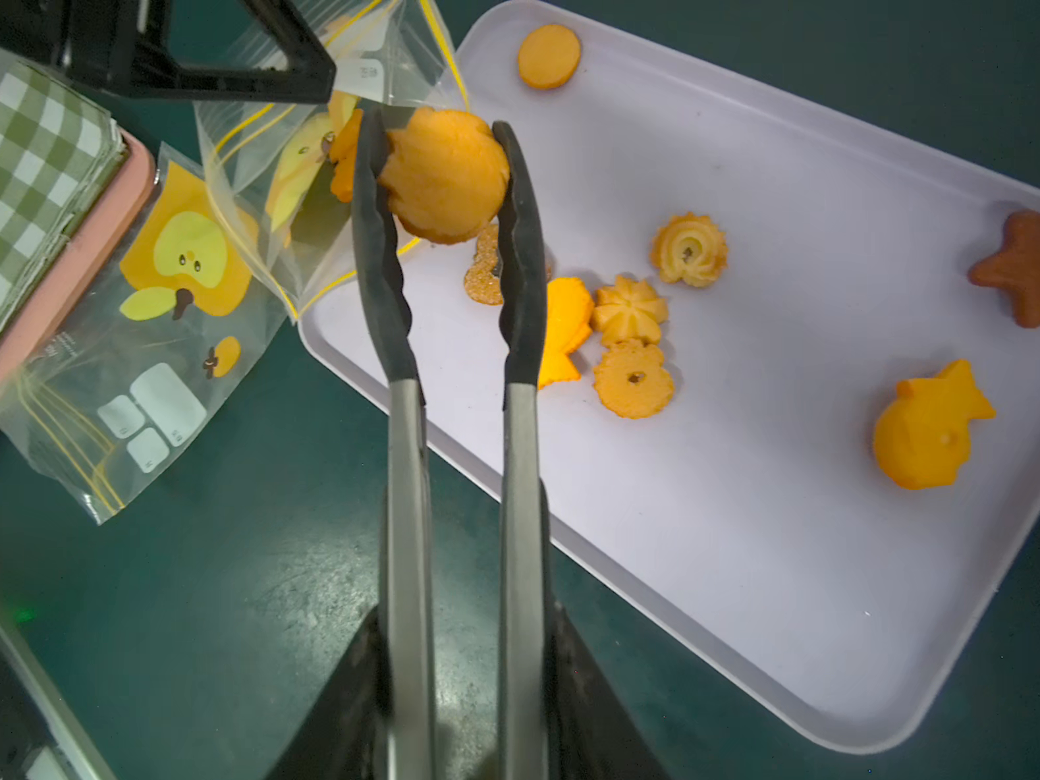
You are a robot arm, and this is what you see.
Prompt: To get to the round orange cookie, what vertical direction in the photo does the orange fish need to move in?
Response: up

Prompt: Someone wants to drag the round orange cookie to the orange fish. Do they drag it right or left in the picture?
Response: right

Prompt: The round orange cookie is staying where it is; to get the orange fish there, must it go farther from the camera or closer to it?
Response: closer

